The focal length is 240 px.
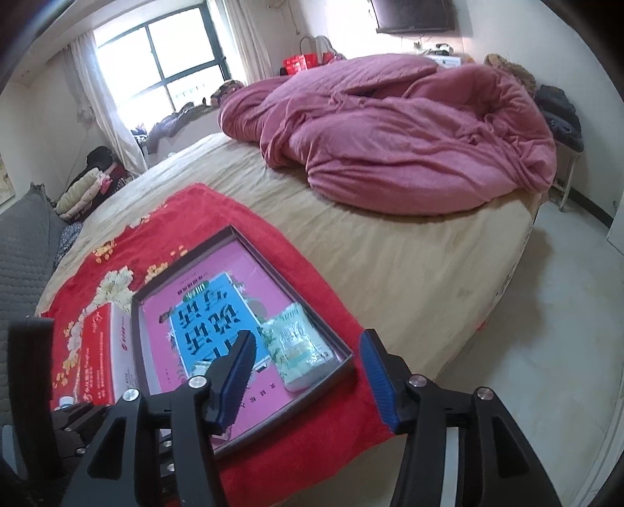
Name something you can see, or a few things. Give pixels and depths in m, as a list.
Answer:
- rumpled pink duvet [394, 140]: 0.344 m
- lid [343, 353]: 0.203 m

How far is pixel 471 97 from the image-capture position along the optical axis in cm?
33.0

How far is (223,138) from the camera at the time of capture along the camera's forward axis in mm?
1241

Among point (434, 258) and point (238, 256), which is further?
point (238, 256)

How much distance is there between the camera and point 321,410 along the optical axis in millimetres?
198

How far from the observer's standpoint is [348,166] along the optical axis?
0.359 meters

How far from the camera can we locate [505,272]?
29.7 cm

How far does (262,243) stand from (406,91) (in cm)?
50.1

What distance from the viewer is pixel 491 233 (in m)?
0.307

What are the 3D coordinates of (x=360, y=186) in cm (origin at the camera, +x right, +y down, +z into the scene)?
(8.0, -13.4, 35.1)

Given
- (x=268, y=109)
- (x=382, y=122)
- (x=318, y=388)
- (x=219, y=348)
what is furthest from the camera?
(x=268, y=109)

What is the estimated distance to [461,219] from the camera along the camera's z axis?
1.064ft

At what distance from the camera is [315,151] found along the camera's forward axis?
1.311 feet

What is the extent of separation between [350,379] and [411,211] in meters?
0.264

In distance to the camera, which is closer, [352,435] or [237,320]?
[352,435]

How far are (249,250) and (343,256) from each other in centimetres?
14.8

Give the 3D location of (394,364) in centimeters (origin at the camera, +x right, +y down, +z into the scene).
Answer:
(3.5, 3.8, 8.9)

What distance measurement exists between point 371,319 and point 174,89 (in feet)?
12.612
